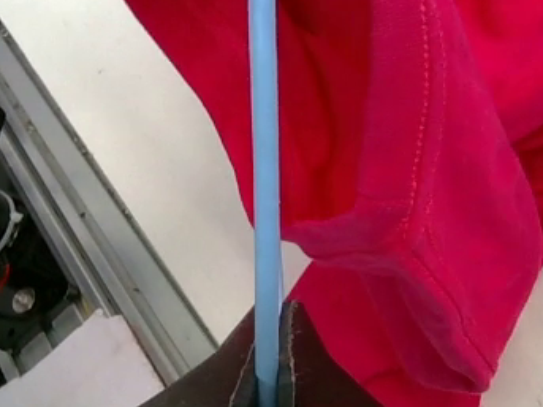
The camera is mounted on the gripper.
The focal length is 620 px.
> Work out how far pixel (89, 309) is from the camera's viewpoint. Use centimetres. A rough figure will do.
Its depth is about 44 centimetres.
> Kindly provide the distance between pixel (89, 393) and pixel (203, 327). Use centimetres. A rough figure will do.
Around 9 centimetres.
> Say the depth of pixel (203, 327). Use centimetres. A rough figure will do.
Estimated at 39 centimetres.
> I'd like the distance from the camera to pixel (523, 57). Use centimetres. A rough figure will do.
About 29 centimetres.
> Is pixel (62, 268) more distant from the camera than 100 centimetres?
No.
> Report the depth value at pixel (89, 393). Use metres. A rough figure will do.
About 0.40 metres.
